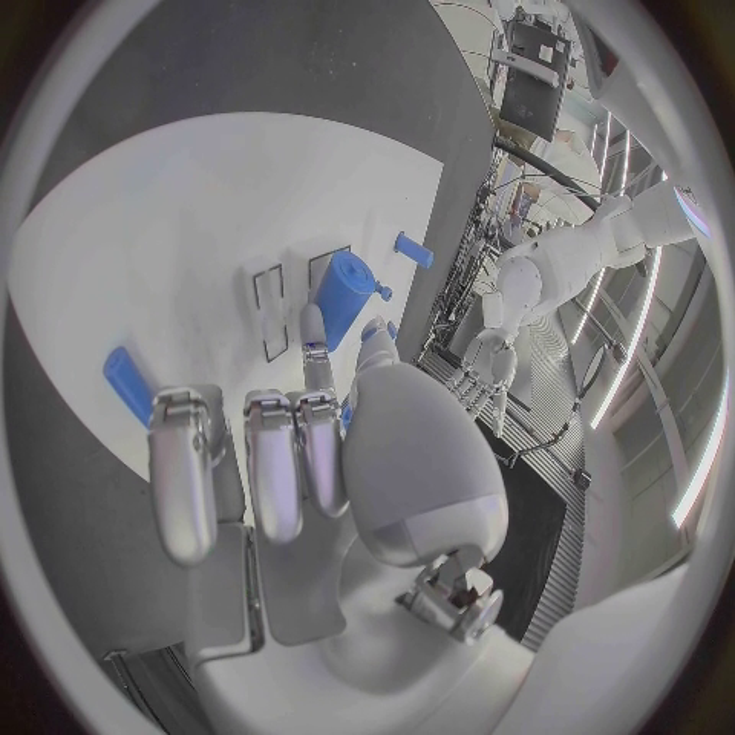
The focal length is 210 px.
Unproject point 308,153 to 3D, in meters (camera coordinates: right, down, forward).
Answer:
(-0.030, -0.100, 0.094)

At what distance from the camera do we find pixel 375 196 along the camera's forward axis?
0.157m

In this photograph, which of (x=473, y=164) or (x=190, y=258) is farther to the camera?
(x=473, y=164)

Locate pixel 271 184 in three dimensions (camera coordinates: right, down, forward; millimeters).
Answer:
(-48, -78, 89)

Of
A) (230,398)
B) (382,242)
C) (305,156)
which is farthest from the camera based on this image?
(382,242)

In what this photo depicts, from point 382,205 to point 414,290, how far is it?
0.723 ft

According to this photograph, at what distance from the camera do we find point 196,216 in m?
0.067

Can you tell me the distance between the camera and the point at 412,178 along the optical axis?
186 millimetres

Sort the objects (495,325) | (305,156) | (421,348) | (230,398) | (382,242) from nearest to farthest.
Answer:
(305,156), (230,398), (382,242), (495,325), (421,348)

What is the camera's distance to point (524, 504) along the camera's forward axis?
2.960ft

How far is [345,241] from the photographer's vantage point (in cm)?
15.6

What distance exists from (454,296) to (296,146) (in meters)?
0.732

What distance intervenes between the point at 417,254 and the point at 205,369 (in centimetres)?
20.6

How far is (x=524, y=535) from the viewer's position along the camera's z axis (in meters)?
0.829

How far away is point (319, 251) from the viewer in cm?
14.0

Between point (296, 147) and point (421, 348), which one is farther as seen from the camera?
point (421, 348)

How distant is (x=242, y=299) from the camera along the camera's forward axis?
10.9 centimetres

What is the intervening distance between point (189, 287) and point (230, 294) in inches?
0.98

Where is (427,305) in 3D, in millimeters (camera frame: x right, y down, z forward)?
(185, -135, 539)

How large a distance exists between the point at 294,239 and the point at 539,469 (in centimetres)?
162.3

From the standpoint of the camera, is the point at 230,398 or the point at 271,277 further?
the point at 230,398

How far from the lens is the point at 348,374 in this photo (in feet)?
0.945

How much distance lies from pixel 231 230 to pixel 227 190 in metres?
0.017
